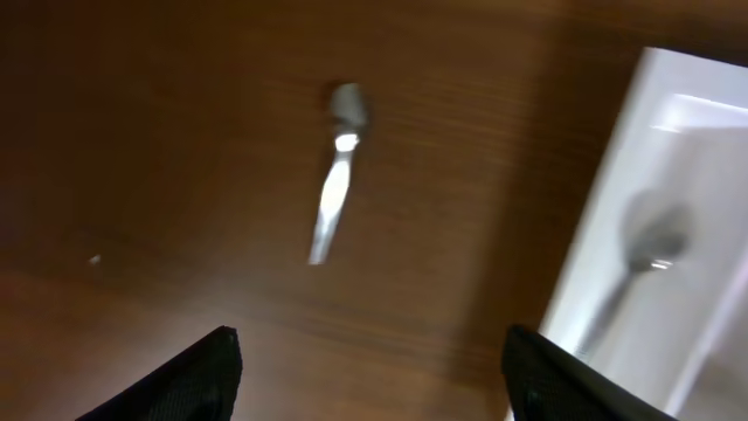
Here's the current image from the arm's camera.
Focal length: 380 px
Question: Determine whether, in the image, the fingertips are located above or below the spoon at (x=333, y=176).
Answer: Below.

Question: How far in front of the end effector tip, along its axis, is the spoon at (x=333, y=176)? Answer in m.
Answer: 0.198 m.

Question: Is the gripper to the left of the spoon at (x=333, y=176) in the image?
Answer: Nope.

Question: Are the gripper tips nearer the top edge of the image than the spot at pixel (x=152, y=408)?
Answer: Yep.

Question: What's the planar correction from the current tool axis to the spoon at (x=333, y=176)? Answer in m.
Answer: 0.031 m left; 0.030 m down.

